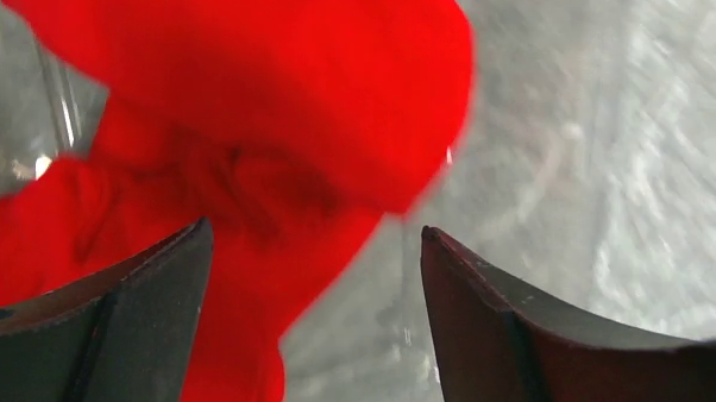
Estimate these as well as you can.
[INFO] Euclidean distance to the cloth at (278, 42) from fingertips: 6.6 cm
